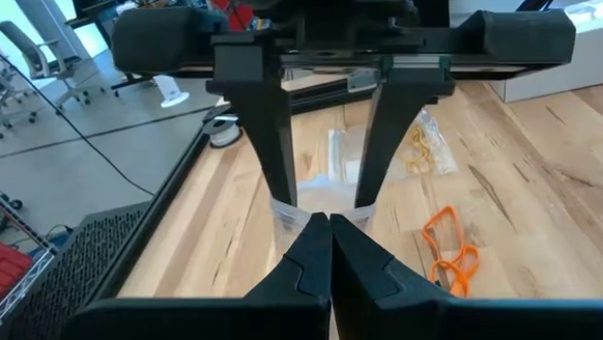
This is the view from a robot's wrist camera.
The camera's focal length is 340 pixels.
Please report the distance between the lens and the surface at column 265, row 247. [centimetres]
38.3 centimetres
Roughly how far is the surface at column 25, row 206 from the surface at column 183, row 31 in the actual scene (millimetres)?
3118 millimetres
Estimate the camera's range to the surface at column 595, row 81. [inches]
17.5 inches
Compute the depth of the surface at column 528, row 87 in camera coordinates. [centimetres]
45.8 centimetres
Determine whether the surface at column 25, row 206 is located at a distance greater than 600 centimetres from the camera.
nope
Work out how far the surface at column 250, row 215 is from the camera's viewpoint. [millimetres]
439 millimetres
